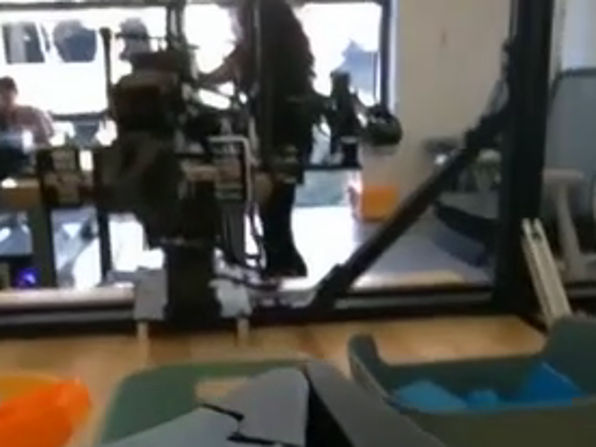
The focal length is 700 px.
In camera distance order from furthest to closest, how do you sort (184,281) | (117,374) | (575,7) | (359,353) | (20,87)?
1. (575,7)
2. (20,87)
3. (184,281)
4. (117,374)
5. (359,353)

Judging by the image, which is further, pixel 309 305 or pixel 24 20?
pixel 24 20

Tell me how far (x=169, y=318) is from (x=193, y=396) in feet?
0.96

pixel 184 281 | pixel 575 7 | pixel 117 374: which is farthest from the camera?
pixel 575 7

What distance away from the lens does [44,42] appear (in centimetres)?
396.1

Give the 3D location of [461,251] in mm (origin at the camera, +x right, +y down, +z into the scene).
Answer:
(596, 109, 2657)

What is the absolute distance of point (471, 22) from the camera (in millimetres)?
4748

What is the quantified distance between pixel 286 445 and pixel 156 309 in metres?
0.70

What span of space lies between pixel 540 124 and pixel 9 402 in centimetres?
62.0

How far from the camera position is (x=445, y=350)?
710 millimetres

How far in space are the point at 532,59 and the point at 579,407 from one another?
0.46m

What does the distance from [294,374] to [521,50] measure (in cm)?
74.0

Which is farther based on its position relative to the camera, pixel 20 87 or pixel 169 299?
pixel 20 87

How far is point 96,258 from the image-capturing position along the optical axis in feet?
10.08

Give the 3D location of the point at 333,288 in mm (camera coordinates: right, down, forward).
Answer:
(38, 74, 788)

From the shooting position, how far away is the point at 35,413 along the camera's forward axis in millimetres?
368

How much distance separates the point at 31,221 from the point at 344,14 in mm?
3199

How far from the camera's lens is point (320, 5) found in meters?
4.70

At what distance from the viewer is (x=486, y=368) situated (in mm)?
550

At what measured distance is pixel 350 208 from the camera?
4519 mm

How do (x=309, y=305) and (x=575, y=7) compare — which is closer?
(x=309, y=305)

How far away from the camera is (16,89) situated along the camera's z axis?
375.4cm

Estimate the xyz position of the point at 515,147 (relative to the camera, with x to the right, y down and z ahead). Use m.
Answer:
(0.232, -0.080, 0.788)
